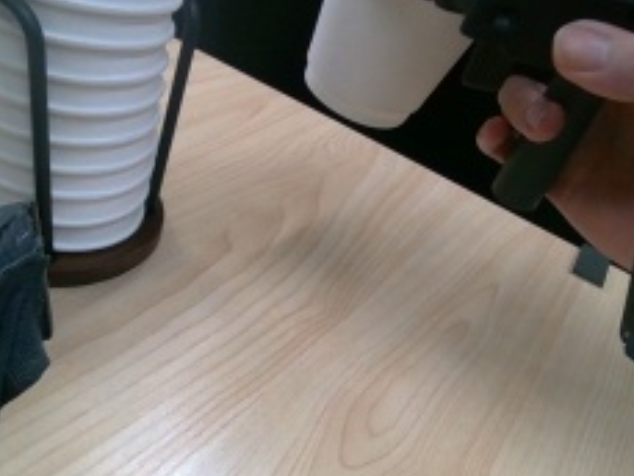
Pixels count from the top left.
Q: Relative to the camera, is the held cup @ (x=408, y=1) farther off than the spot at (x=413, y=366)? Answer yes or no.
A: no
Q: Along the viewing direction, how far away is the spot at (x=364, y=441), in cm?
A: 25.2
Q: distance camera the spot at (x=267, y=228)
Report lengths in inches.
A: 14.0
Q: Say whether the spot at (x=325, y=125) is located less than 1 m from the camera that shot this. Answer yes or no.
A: yes
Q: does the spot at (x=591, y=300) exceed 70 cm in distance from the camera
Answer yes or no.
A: no
